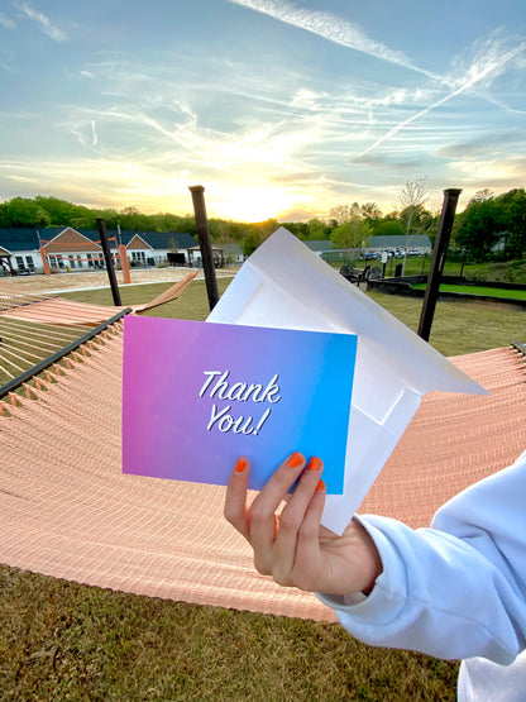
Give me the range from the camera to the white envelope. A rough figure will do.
11 inches
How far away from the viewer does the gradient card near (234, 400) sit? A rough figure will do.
11 inches
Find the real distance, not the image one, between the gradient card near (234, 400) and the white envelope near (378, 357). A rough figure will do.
4 inches
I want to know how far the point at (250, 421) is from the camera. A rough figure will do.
11 inches
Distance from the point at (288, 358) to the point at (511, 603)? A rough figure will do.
11 inches
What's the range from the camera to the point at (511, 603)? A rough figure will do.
13 inches
